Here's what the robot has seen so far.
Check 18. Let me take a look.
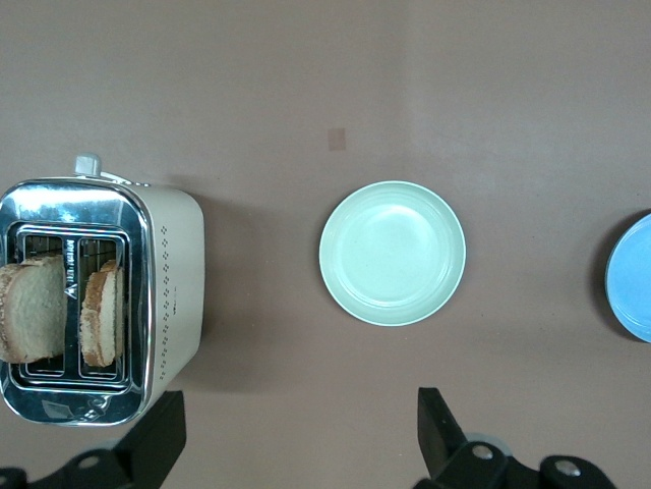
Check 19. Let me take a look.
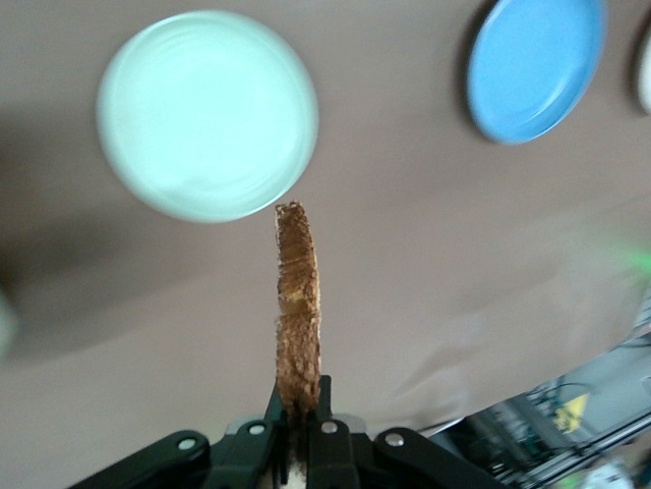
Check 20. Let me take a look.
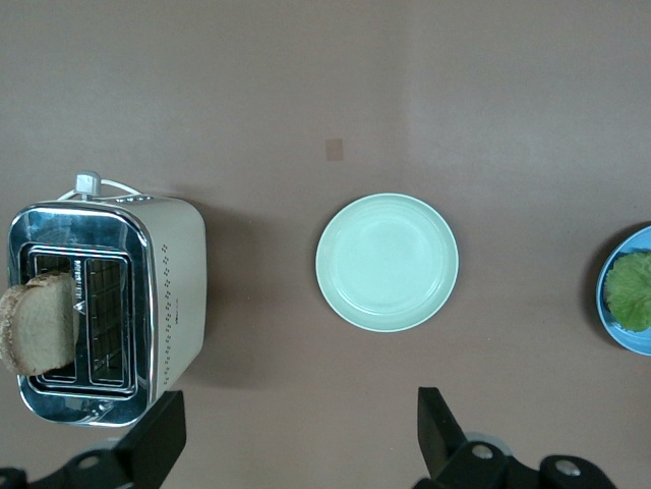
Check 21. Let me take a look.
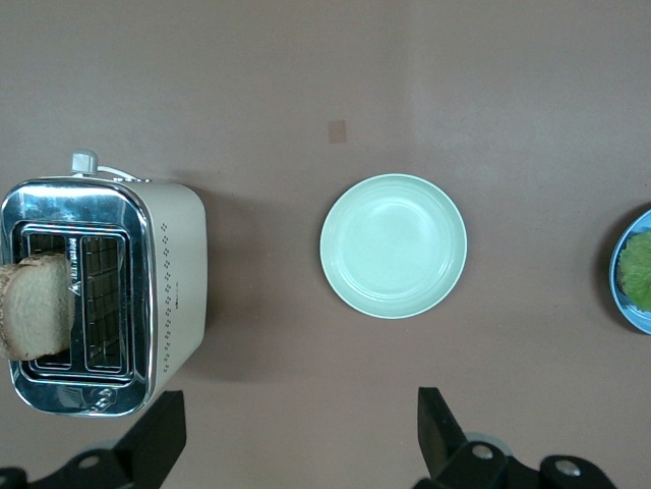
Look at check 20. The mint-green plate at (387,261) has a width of 20.1cm.
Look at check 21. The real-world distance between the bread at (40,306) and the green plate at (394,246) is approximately 41.4cm.
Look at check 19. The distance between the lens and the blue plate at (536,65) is 50.8cm.
